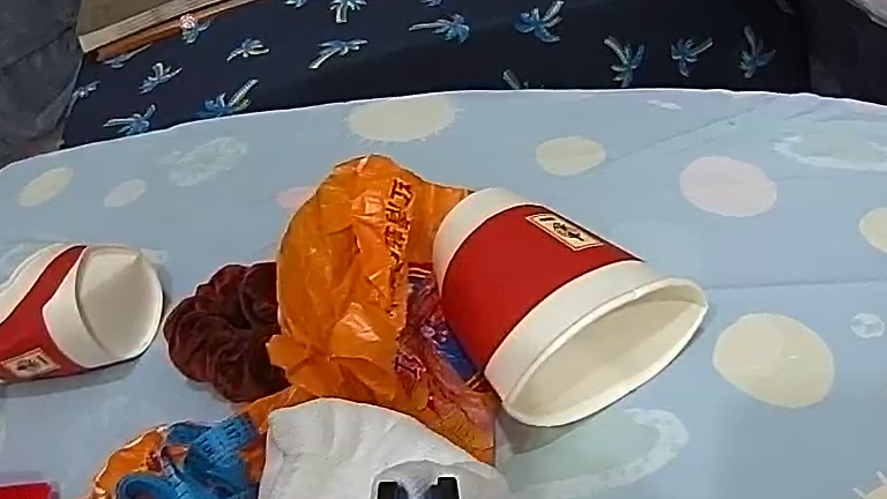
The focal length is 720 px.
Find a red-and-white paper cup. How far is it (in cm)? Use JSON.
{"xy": [565, 321], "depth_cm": 21.5}
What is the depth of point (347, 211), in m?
0.265
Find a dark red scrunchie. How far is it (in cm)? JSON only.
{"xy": [218, 332], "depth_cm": 26.3}
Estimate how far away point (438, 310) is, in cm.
26.4
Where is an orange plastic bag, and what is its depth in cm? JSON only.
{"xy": [366, 332], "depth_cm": 19.7}
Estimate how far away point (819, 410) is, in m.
0.225
